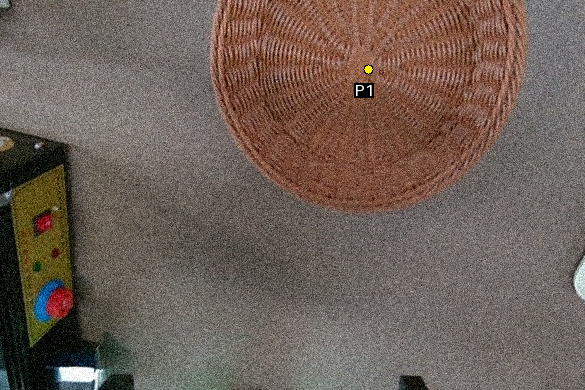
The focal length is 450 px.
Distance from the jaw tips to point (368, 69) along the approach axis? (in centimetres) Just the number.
33.2
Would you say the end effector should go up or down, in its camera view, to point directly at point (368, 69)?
up
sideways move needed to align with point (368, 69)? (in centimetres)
right 8.1
